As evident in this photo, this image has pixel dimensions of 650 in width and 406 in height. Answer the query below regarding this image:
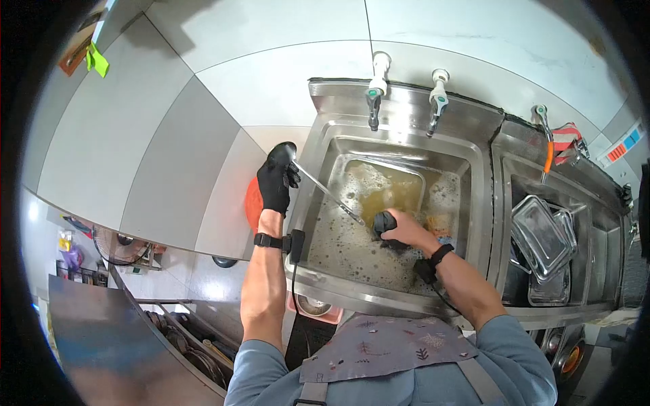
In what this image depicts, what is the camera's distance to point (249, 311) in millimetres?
319

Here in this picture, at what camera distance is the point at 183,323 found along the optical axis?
4.040 ft

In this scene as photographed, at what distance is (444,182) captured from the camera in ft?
2.08

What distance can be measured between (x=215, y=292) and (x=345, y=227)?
173.7cm

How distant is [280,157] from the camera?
42.4cm

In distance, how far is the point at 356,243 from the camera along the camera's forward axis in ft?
2.09

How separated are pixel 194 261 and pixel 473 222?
94.76 inches

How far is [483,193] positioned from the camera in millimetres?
485

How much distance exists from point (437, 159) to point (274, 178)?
21.13 inches

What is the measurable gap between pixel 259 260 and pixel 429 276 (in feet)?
1.26

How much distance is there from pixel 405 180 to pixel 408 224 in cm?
20.5

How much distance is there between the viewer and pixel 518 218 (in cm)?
51.9

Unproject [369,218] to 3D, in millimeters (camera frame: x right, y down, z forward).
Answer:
(97, 25, 648)

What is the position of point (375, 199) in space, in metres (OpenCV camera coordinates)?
(0.117, -0.032, 0.663)

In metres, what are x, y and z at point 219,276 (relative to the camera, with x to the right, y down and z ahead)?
(-1.179, 0.660, 1.741)

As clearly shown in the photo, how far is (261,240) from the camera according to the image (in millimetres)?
386

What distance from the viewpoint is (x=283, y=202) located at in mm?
434
